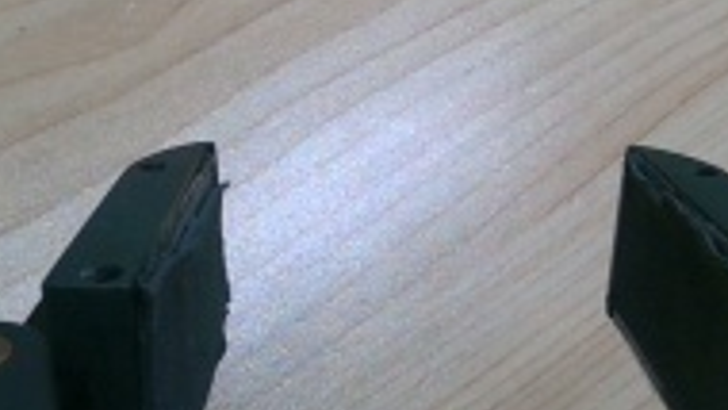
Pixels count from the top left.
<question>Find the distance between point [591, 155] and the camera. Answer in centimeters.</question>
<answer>About 17.1 cm.</answer>
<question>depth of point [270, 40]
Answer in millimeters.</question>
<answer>I'd say 163 mm.</answer>
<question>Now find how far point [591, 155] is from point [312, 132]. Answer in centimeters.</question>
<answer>Looks like 5.8 cm.</answer>
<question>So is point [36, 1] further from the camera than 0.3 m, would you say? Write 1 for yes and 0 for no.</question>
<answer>0</answer>
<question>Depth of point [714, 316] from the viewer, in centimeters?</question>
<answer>Around 8.6 cm.</answer>
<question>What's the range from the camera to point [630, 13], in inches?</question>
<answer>It's about 7.6 in away.</answer>
